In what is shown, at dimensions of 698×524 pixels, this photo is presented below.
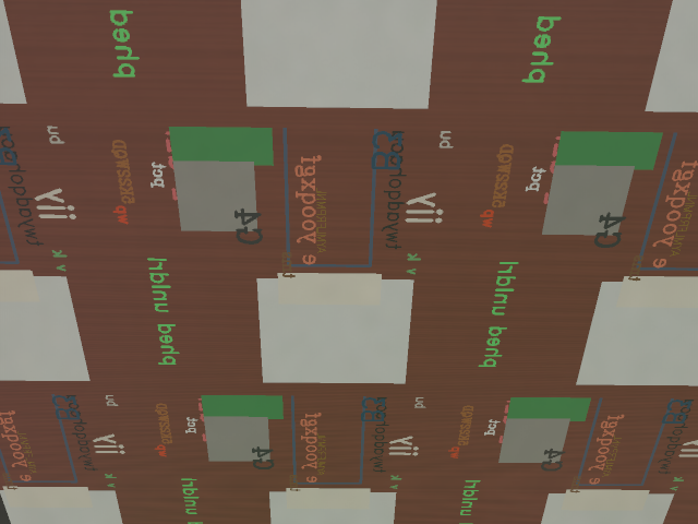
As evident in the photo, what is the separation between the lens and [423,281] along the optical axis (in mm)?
266

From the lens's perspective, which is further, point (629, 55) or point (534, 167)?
point (534, 167)

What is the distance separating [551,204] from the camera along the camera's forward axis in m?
0.249

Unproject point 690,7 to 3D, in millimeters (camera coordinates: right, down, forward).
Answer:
(78, -58, 214)

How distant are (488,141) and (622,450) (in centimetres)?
13.4

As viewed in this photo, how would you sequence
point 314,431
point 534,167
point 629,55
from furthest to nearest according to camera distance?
point 314,431 > point 534,167 > point 629,55

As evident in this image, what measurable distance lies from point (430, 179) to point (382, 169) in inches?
0.51

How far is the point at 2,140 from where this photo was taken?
23.5 cm

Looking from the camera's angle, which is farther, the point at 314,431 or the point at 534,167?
the point at 314,431

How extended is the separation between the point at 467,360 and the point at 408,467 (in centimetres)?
5.4

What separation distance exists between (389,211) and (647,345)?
0.094m

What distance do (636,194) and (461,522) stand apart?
0.149 meters

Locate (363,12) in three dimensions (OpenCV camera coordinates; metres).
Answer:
(0.003, -0.057, 0.214)

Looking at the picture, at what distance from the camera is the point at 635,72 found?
0.736 ft

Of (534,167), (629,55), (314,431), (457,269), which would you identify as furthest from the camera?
(314,431)

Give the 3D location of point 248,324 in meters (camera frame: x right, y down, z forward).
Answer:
(-0.030, 0.019, 0.276)

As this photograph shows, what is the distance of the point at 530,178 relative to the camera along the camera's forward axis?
0.244 meters

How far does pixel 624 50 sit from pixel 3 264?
0.174 m

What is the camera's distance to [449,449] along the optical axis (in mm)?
313

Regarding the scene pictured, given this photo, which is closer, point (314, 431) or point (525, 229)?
point (525, 229)

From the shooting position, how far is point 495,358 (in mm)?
286

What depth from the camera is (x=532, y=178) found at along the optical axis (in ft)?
0.799

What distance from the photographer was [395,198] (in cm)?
24.7
